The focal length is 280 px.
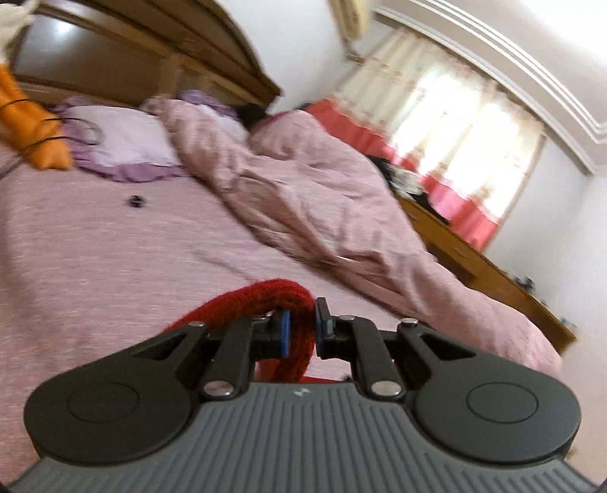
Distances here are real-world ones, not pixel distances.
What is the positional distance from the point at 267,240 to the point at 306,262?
0.386 feet

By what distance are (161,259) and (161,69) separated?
972 mm

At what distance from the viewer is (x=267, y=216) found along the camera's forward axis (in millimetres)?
727

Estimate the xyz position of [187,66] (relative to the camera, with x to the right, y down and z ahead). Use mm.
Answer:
(-539, -797, 1063)

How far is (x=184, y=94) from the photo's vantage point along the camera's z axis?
42.49 inches

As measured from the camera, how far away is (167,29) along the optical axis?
33.63 inches

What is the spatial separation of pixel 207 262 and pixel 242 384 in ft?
1.482

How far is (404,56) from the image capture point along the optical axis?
2402 mm

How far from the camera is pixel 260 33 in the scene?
1412 millimetres

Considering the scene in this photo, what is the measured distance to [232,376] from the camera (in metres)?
0.064

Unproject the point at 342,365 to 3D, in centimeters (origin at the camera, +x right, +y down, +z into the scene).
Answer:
(6.5, 21.1, 43.6)

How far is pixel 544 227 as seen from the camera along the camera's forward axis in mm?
2207

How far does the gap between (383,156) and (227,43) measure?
1.942 metres

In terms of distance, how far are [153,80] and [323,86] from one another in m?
2.108

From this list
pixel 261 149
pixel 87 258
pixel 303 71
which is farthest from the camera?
pixel 303 71

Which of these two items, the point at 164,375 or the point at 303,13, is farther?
the point at 303,13

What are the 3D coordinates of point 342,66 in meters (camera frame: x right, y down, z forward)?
(0.425, -1.872, 2.673)

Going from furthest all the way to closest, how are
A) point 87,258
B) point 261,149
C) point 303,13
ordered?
1. point 303,13
2. point 261,149
3. point 87,258

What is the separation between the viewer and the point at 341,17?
190.0cm

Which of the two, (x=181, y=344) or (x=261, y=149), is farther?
(x=261, y=149)

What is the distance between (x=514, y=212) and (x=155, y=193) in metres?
3.098

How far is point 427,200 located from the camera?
2548mm

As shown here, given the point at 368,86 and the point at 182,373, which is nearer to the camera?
the point at 182,373
